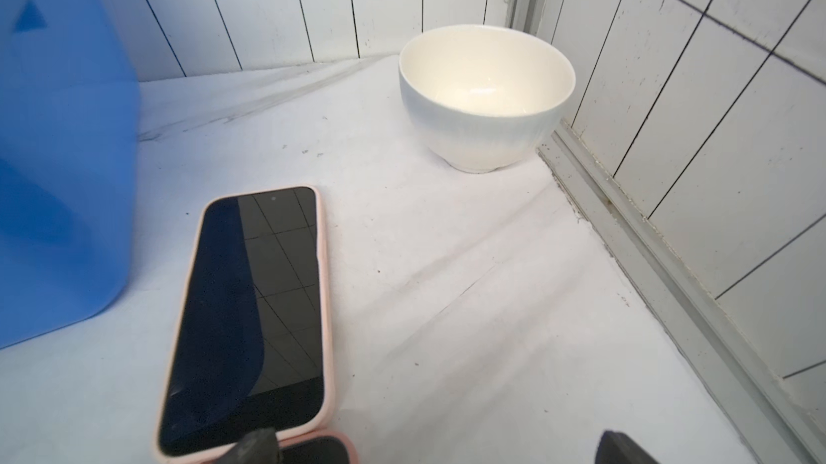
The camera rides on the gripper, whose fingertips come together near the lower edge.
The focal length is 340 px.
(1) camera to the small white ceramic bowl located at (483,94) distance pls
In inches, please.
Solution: ~12.2 in.
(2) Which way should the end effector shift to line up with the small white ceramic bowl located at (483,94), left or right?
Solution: Right.
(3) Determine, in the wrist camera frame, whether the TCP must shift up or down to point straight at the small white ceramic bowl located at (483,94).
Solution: Up.
